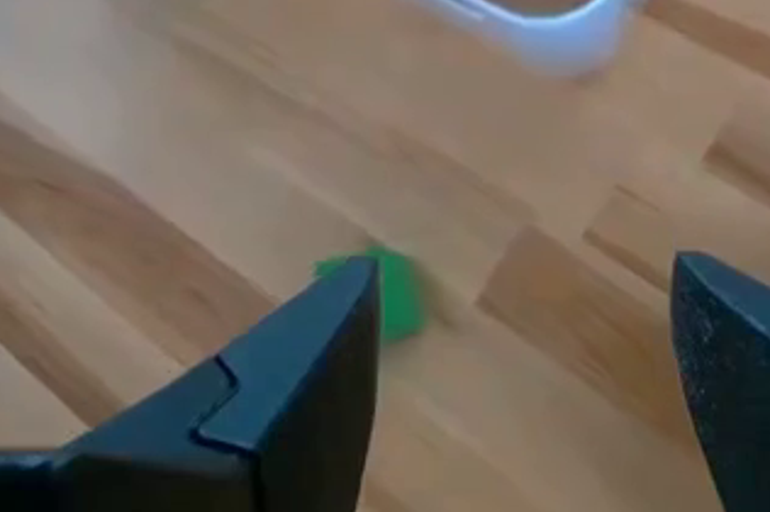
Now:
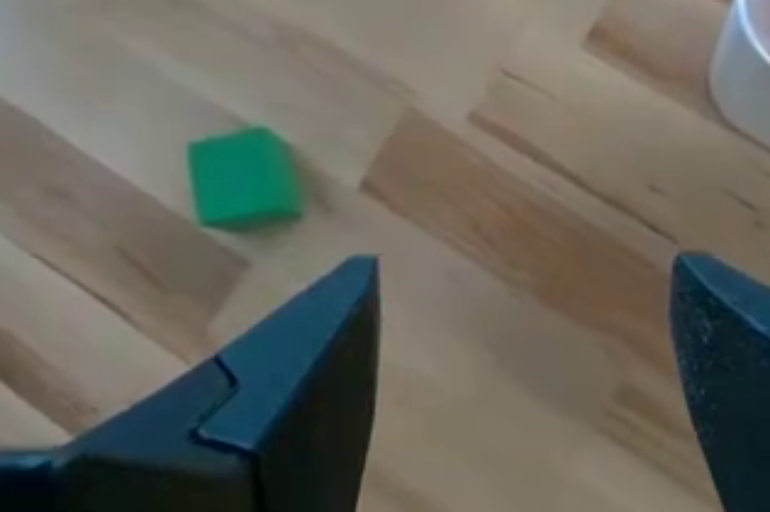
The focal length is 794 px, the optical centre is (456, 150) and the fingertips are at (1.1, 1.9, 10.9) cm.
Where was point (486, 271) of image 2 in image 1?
[600, 395]
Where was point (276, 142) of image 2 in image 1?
[398, 261]
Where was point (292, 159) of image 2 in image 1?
[415, 277]
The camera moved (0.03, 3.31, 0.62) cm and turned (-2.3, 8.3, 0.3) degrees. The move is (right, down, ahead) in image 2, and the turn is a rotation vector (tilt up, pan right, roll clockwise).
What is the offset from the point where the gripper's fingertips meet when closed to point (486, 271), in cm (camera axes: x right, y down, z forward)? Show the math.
Match in image 1: (600, 395)
Lens distortion: small
Corrected for the turn = (600, 395) rotated by (2.3, -8.3, -0.3) degrees = (484, 357)
Disparity in y = 357 - 271 = 86 px
Pixels from centre = 357 - 150 = 207 px
Depth = (focal length × move down - pixels from centre × move ahead) / disparity = (794 × 3.31 - 207 × 0.62) / 86 = (2628.14 - 128.34) / 86 = 2499.8 / 86 = 29.1 cm
Right of the camera = (x - centre x) × depth / focal length = (486 - 456) × 29.1 / 794 = 1.1 cm
Down from the camera = (y - centre y) × depth / focal length = (271 - 150) × 29.1 / 794 = 4.4 cm
From the fingertips = (right, down, depth) - fingertips = (1.1, 4.4, 29.1) - (1.1, 1.9, 10.9) = (0.0, 2.5, 18.2) cm
Between the fingers? no
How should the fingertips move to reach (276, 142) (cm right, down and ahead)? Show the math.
Match in image 1: (398, 261)
Lens distortion: small
Corrected for the turn = (398, 261) rotated by (2.3, -8.3, -0.3) degrees = (281, 231)
Disparity in y = 231 - 142 = 89 px
Pixels from centre = 231 - 150 = 81 px
Depth = (focal length × move down - pixels from centre × move ahead) / disparity = (794 × 3.31 - 81 × 0.62) / 89 = (2628.14 - 50.22) / 89 = 2577.92 / 89 = 29.0 cm
Right of the camera = (x - centre x) × depth / focal length = (276 - 456) × 29.0 / 794 = -6.6 cm
Down from the camera = (y - centre y) × depth / focal length = (142 - 150) × 29.0 / 794 = -0.3 cm
From the fingertips = (right, down, depth) - fingertips = (-6.6, -0.3, 29.0) - (1.1, 1.9, 10.9) = (-7.7, -2.2, 18.1) cm
Between the fingers? no
